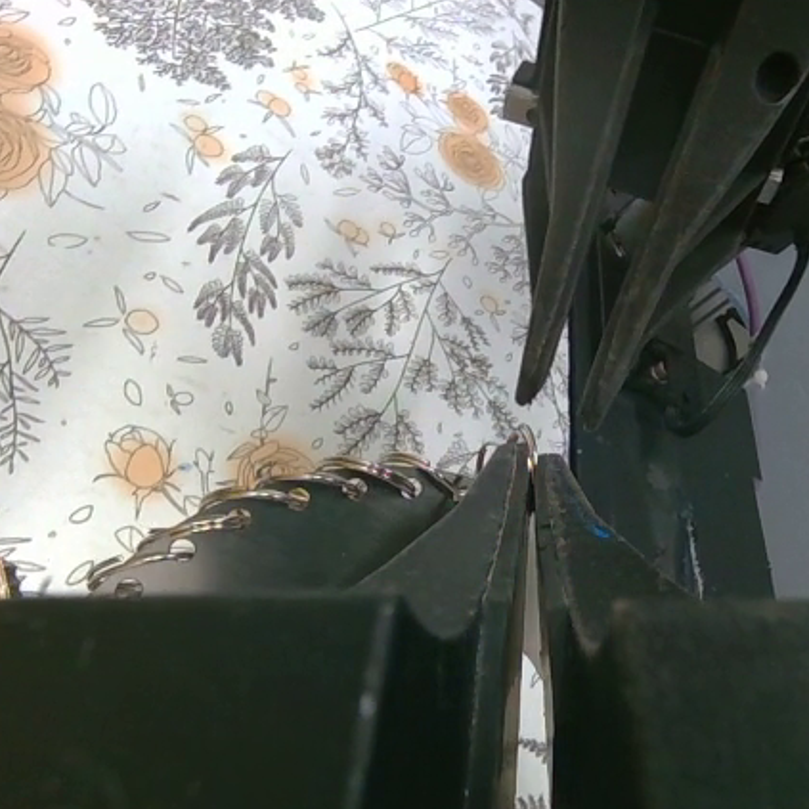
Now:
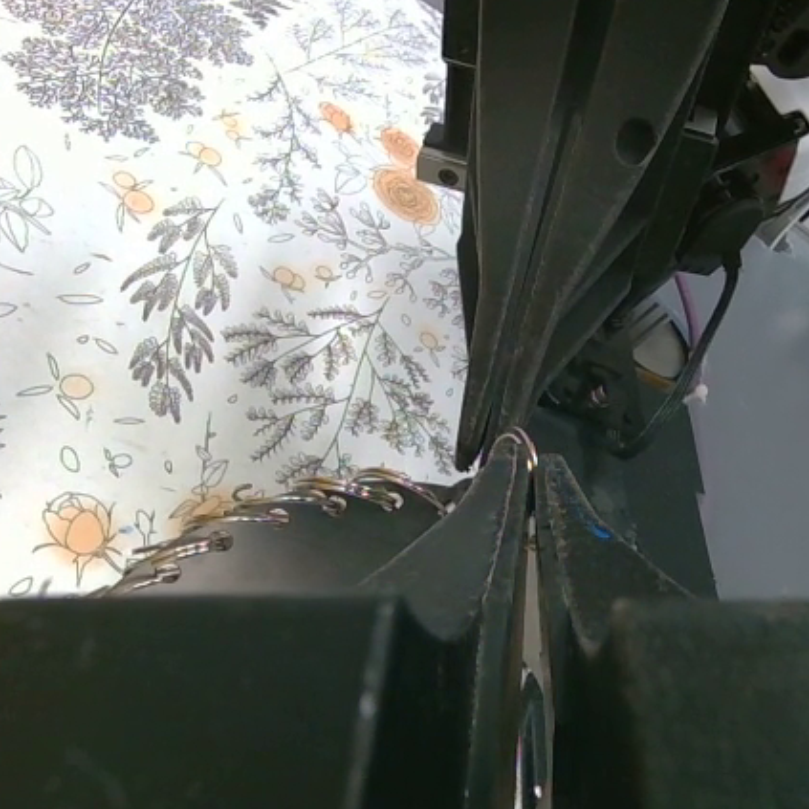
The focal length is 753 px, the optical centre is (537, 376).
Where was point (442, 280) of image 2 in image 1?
[505, 245]
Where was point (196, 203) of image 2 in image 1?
[264, 151]
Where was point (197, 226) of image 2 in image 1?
[265, 174]
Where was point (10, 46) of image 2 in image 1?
out of view
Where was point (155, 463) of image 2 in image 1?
[216, 404]
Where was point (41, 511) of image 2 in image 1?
[103, 441]
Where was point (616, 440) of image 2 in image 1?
[675, 418]
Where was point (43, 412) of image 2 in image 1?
[108, 344]
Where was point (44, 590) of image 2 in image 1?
[104, 519]
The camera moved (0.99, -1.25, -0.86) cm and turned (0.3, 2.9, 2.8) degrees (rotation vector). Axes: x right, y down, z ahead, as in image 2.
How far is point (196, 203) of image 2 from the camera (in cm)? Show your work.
Same point in image 1: (264, 151)
Lens distortion: small
Without the rotation = (264, 151) rotated by (-0.3, -2.9, -2.8) degrees = (210, 166)
Disparity in y = 166 − 203 = -37 px
Pixels from centre = 166 − 376 = -210 px
Depth = (focal length × move down − pixels from centre × move ahead) ÷ disparity = (753 × (-1.25) − (-210) × (-0.86)) ÷ (-37) = (-941.25 − 180.6) ÷ (-37) = -1121.85 ÷ (-37) = 30.3 cm
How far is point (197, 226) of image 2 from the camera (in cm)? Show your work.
Same point in image 1: (265, 174)
Lens distortion: small
Without the rotation = (265, 174) rotated by (-0.3, -2.9, -2.8) degrees = (212, 189)
Disparity in y = 189 − 226 = -37 px
Pixels from centre = 189 − 376 = -187 px
Depth = (focal length × move down − pixels from centre × move ahead) ÷ disparity = (753 × (-1.25) − (-187) × (-0.86)) ÷ (-37) = (-941.25 − 160.82) ÷ (-37) = -1102.07 ÷ (-37) = 29.8 cm
